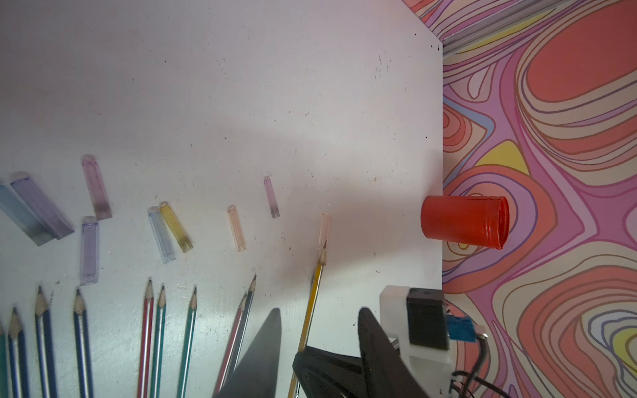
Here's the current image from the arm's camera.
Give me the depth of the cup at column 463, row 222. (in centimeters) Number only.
47.7

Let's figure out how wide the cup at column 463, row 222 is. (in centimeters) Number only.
9.8

